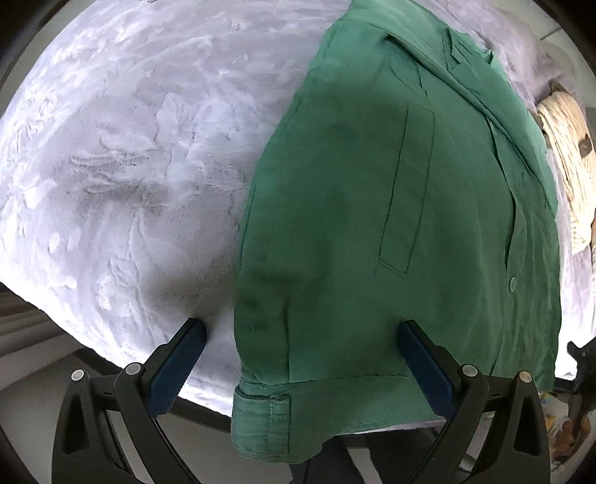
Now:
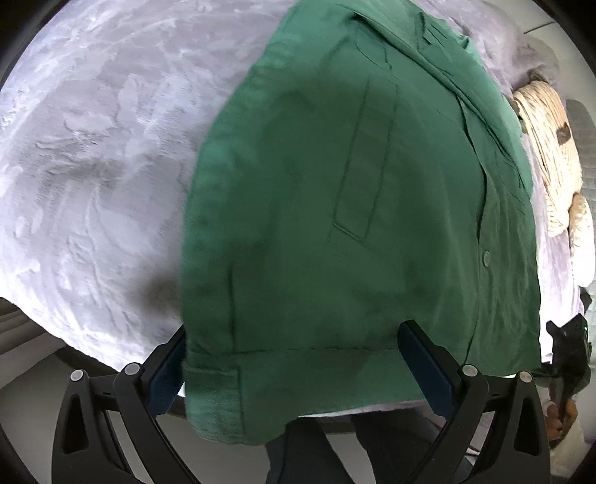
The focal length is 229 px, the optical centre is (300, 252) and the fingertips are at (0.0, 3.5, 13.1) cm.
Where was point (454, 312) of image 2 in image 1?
[481, 338]
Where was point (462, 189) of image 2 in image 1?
[492, 214]
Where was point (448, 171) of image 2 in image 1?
[480, 197]
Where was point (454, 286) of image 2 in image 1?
[482, 313]
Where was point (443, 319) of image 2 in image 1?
[471, 346]
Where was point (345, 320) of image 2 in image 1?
[385, 350]
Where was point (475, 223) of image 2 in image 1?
[504, 250]
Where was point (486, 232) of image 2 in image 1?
[513, 258]
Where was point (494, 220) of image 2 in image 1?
[521, 245]
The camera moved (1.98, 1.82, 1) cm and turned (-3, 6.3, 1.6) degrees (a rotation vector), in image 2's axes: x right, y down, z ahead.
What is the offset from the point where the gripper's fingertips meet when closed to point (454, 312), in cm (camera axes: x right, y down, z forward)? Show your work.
Match in image 1: (481, 338)
Lens distortion: too large to triangulate
Depth ≈ 14.3 cm
Right of the camera ≈ 11.9 cm
Down from the camera ≈ 4.6 cm
Offset = (right, down, depth) − fingertips = (11.9, 4.6, 14.3) − (0.0, 3.5, 13.1) = (11.9, 1.1, 1.2) cm
Would closing now pinch that exact spot? no
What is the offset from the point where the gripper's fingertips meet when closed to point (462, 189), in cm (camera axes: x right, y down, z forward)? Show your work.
Match in image 1: (492, 214)
Lens distortion: too large to triangulate
Depth ≈ 15.5 cm
Right of the camera ≈ 13.9 cm
Down from the camera ≈ -5.5 cm
Offset = (right, down, depth) − fingertips = (13.9, -5.5, 15.5) − (0.0, 3.5, 13.1) = (13.9, -9.0, 2.4) cm
Would closing now pinch that exact spot? no
